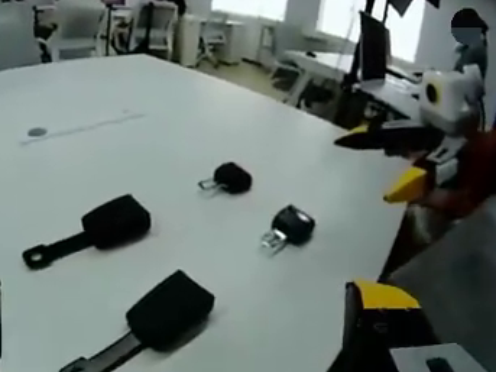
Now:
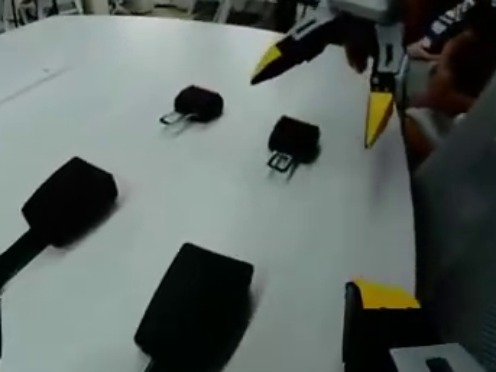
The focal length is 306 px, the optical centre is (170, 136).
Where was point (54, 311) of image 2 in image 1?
[82, 286]
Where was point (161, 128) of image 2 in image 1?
[197, 189]
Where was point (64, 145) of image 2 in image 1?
[121, 180]
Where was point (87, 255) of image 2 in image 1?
[116, 260]
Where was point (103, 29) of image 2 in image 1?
[183, 83]
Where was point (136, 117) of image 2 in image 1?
[183, 173]
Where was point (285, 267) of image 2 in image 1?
[242, 309]
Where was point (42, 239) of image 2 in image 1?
[90, 240]
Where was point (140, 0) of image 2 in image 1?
[229, 51]
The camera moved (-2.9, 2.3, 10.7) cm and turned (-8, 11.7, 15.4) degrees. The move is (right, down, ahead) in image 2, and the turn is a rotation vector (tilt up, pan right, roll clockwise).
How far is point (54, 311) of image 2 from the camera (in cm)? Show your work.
Same point in image 1: (82, 286)
Lens distortion: too large to triangulate
Estimated depth ≈ 17.1 cm
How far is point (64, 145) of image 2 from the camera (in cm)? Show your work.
Same point in image 1: (121, 180)
Lens distortion: small
Without the rotation = (121, 180) rotated by (8, -11.7, -15.4) degrees = (64, 159)
Parallax in y = 159 - 145 = 14 px
Pixels from centre = 159 - 136 = 23 px
Depth = (focal length * move down - pixels from centre * move ahead) / parallax = (306 * 2.3 - 23 * 10.7) / 14 = (703.8 - 246.1) / 14 = 457.7 / 14 = 32.7 cm
